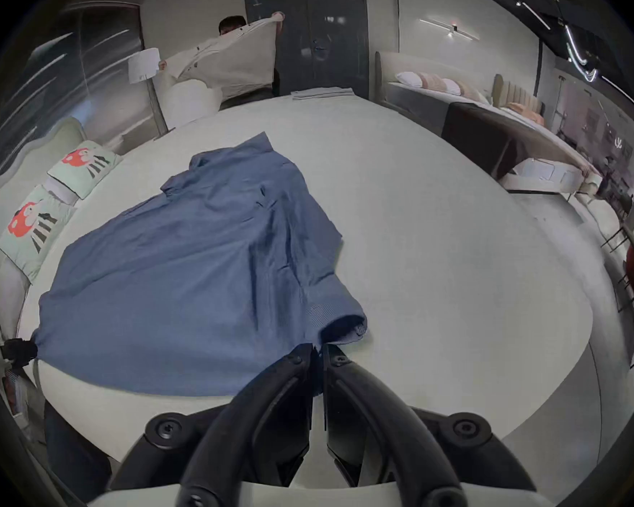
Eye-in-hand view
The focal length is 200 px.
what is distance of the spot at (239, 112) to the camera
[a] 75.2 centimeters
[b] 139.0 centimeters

a

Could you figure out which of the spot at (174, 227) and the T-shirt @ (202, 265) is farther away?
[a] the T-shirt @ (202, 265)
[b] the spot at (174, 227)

b

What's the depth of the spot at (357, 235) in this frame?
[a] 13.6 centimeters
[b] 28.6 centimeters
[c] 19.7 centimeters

c

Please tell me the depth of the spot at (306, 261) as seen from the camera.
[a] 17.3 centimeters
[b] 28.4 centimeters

a

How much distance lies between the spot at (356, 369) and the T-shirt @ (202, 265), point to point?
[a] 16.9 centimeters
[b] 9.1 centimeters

a

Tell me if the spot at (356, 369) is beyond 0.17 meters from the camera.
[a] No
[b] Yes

a

